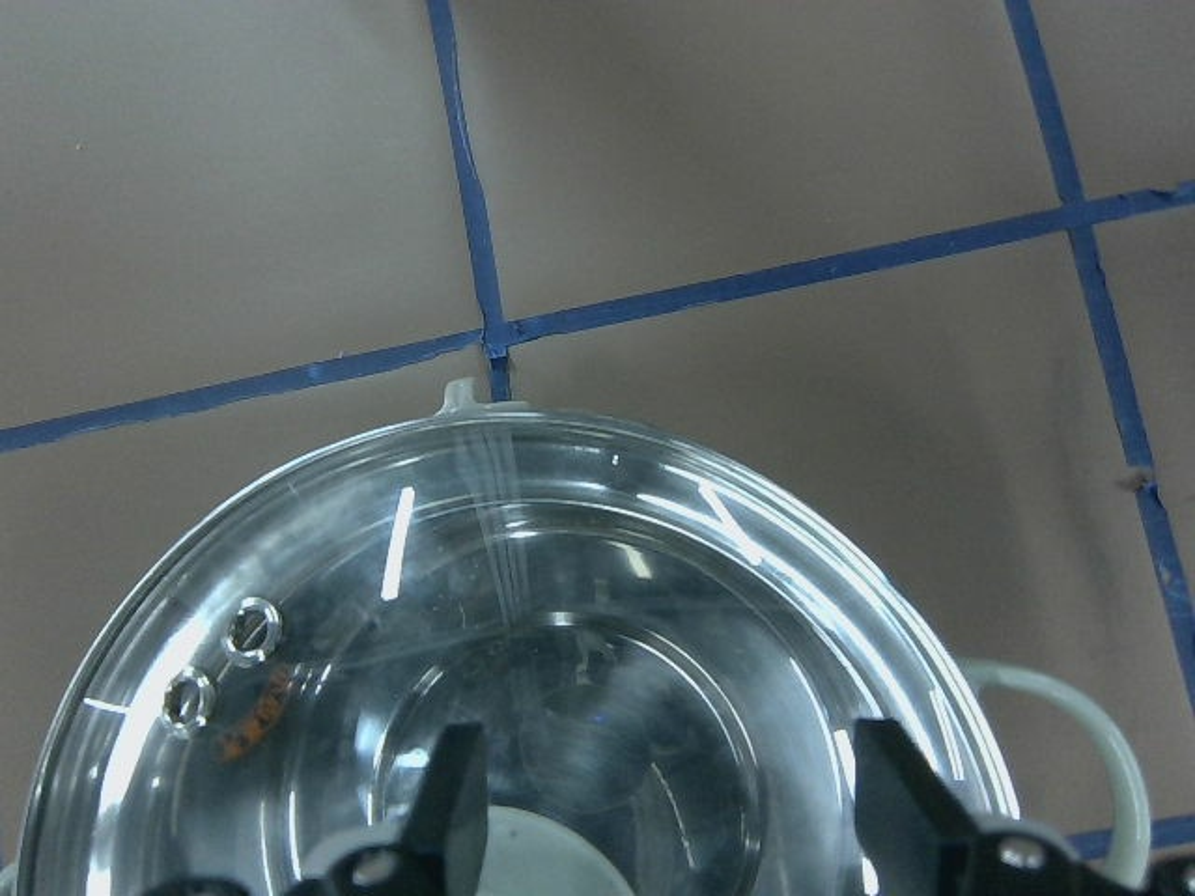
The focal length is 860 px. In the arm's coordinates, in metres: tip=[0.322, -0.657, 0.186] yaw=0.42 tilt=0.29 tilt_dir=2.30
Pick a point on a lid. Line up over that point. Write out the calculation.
Lid: at (661, 635)
Spot straight below the gripper: (675, 692)
Offset right in the image ~ -0.004 m
Offset up in the image ~ 0.019 m
Image right, in the arm's axes = (cos(yaw), sin(yaw)) = (cos(0.42), sin(0.42)) = (0.913, 0.408)
Image up, in the arm's axes = (-sin(yaw), cos(yaw)) = (-0.408, 0.913)
Move = offset right * image right + offset up * image up = -0.004 * (0.913, 0.408) + 0.019 * (-0.408, 0.913) = (-0.011, 0.016) m
Target = tip + move = (0.322, -0.657) + (-0.011, 0.016) = (0.311, -0.641) m
Length of the move = sqrt((-0.011)**2 + 0.016**2) = 0.019 m
Lined up to begin with (within 0.02 m)? 0.019 < 0.02, so yes
